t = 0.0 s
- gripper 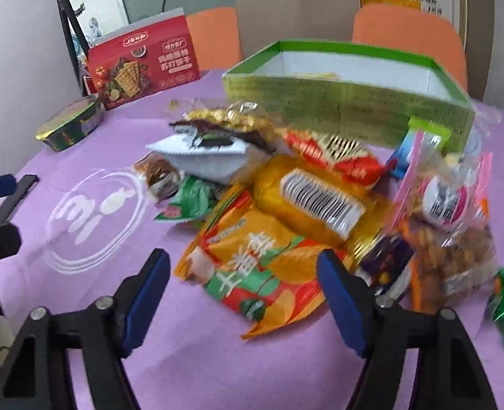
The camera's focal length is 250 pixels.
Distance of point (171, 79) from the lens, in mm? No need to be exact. 443 millimeters
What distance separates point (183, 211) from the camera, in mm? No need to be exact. 168 millimeters
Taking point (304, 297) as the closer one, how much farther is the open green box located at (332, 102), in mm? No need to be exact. 101 millimeters
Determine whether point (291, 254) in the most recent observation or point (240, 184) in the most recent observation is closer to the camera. Point (291, 254) in the most recent observation
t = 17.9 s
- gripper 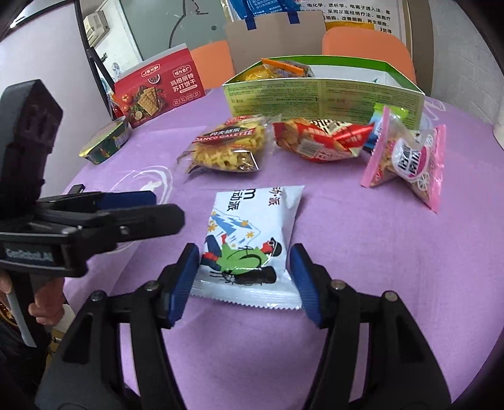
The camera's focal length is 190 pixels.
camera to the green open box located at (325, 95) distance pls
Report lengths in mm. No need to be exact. 198 millimeters
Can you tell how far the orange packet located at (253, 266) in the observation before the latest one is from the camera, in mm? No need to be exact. 132 millimeters
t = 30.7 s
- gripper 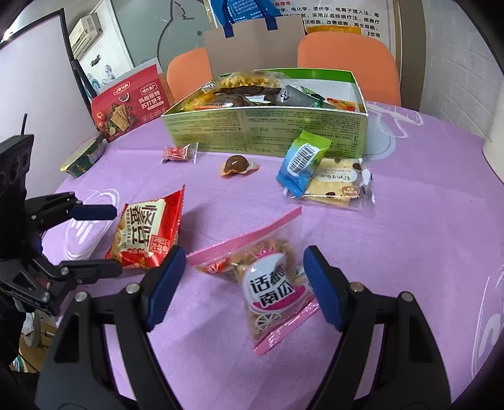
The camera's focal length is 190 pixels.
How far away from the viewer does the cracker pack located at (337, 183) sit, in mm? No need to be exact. 171 millimeters
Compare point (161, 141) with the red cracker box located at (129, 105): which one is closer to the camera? Point (161, 141)
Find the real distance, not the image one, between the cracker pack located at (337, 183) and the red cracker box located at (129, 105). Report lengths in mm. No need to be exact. 530 millimeters
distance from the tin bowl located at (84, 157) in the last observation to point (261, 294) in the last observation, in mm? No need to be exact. 511 millimeters
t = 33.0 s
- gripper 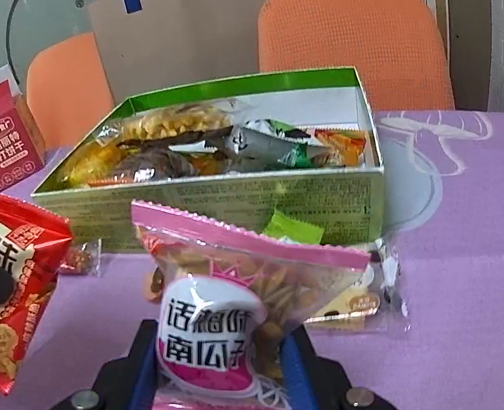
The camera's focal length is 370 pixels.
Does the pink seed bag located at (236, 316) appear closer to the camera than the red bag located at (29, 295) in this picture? Yep
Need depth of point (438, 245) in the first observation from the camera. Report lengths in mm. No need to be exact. 104 millimeters
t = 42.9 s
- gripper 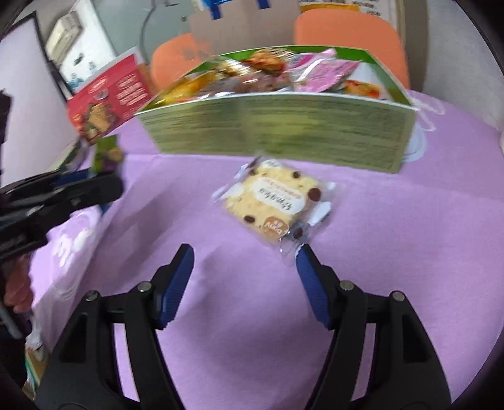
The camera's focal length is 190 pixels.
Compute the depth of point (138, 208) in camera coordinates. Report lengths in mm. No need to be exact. 191 millimeters
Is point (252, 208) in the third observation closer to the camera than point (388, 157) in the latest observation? Nope
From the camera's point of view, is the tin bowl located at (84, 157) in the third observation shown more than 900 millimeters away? Nope
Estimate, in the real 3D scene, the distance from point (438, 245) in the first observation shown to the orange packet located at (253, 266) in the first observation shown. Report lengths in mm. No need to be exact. 106 millimeters
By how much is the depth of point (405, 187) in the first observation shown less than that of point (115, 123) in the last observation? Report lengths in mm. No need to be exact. 236 millimeters
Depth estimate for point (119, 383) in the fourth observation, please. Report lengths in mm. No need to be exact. 78 millimeters
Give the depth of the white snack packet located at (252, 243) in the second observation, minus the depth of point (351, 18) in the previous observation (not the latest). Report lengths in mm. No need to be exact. -479 millimeters
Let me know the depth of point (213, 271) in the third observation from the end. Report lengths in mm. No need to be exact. 114 millimeters
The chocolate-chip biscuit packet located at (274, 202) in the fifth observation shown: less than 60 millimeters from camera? Nope
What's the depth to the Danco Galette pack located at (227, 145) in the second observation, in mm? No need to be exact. 194 millimeters
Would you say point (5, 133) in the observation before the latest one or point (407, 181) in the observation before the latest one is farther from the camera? Point (5, 133) in the observation before the latest one
